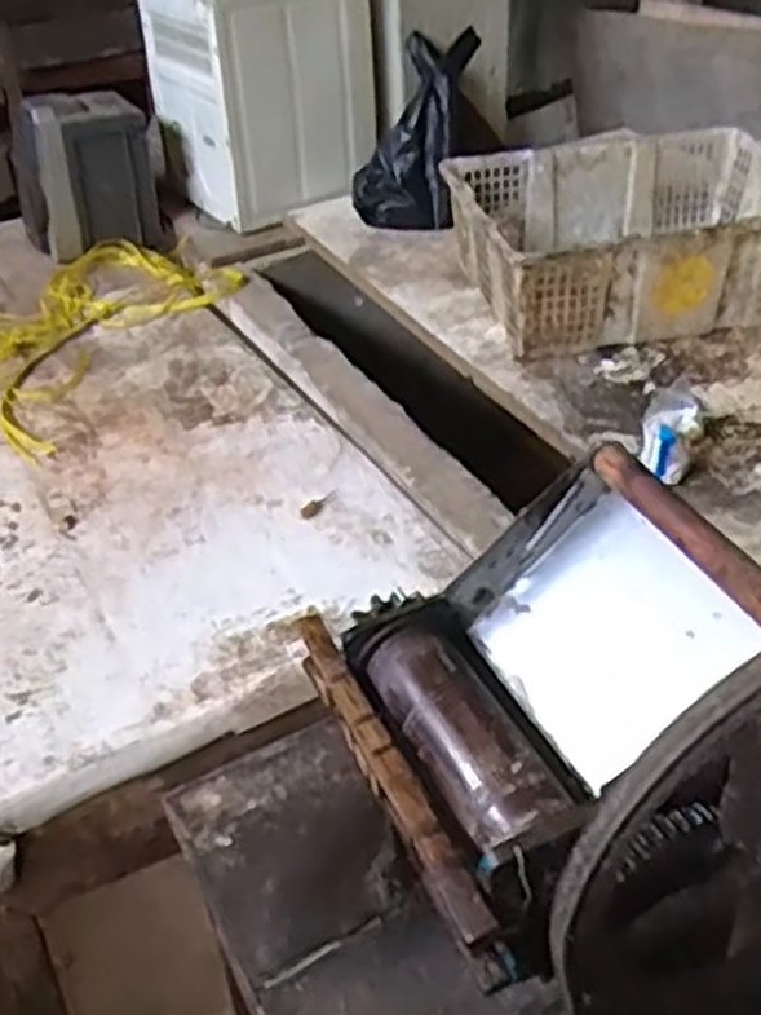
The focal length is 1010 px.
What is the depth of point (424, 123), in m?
1.621
